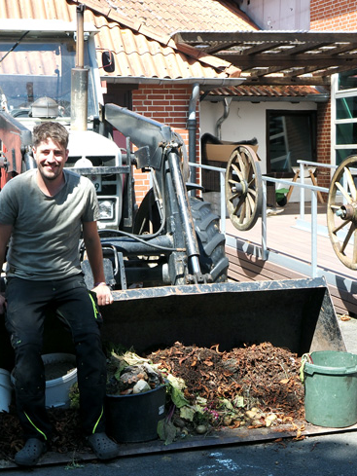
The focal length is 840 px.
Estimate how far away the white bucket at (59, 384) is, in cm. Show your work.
Edge pixels: (58, 353), (62, 407)
True span ≈ 29.2 cm
Span in the image = √((62 − 58)² + (407 − 353)²) = 54 px
Depth = focal length × true span / span in the image = 840 × 29.2 / 54 = 454.2 cm
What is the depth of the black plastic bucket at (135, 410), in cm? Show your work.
Edge pixels: (105, 414), (165, 414)
True span ≈ 31.2 cm
Span in the image = 165 − 105 = 60 px
Depth = focal length × true span / span in the image = 840 × 31.2 / 60 = 436.8 cm
